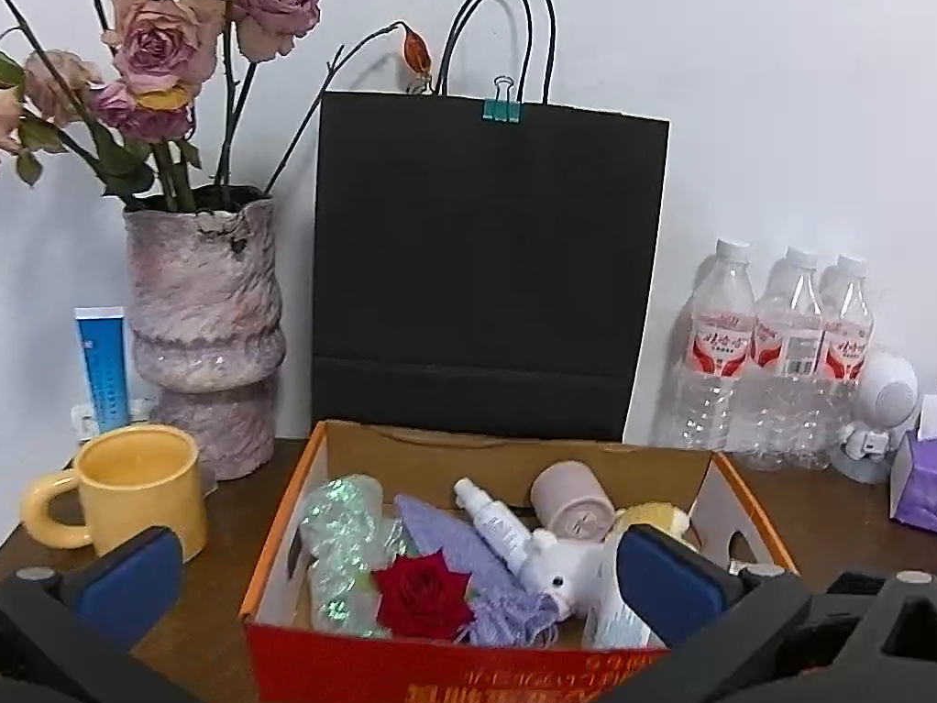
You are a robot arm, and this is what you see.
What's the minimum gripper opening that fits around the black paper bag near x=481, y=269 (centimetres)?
Around 25.5 cm
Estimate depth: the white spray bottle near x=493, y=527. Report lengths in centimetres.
Around 49.3 cm
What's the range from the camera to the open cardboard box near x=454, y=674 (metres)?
Around 0.337 m
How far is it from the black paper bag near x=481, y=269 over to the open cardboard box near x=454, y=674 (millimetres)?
Around 288 mm
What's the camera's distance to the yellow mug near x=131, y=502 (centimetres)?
Around 44.2 cm
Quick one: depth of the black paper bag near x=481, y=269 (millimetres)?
Around 503 mm
